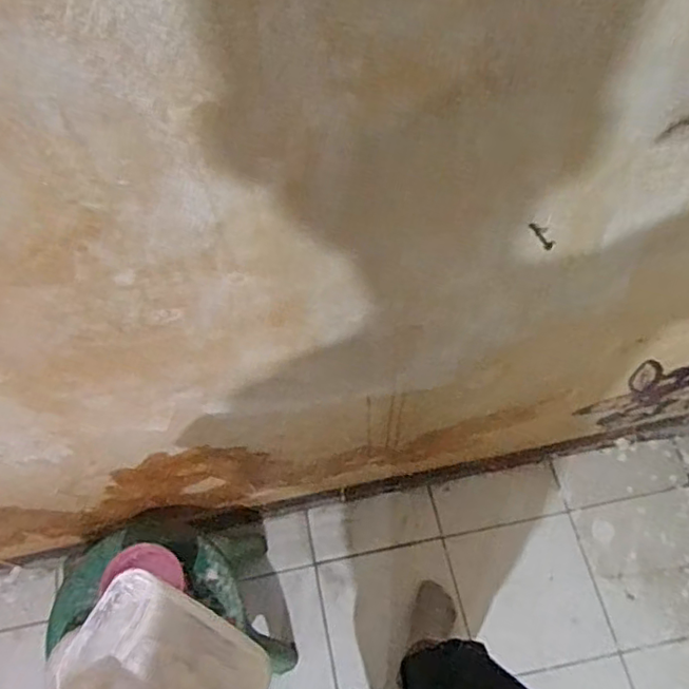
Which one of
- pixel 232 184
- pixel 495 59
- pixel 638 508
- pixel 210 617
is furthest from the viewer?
pixel 638 508

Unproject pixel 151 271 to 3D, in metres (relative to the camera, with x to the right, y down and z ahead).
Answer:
(-0.163, -0.061, 0.515)

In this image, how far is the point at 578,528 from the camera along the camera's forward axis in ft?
4.677

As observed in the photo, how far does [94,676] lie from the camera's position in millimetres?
545

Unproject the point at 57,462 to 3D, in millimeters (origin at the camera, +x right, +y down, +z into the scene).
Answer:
(-409, 167, 870)

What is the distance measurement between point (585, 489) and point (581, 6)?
1283mm

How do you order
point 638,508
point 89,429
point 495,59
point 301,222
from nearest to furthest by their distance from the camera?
point 495,59, point 301,222, point 89,429, point 638,508

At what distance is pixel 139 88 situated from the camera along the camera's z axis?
0.352 meters

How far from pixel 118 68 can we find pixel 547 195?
0.369 m

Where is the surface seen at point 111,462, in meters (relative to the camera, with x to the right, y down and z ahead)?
(-0.358, 0.180, 0.941)

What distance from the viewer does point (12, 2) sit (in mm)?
293

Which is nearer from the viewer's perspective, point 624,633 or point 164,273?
point 164,273

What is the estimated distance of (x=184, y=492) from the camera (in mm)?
1176

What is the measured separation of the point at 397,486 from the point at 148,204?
1153mm

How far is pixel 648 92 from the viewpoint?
45.9cm

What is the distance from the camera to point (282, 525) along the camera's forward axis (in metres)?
1.443

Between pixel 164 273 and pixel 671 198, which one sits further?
pixel 671 198

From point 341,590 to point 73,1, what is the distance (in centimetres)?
132.7

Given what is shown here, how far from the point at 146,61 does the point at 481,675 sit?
77.2 centimetres

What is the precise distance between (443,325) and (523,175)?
0.252 meters

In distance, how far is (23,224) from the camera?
43.6cm

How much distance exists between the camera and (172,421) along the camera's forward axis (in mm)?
862

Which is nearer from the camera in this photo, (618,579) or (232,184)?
(232,184)
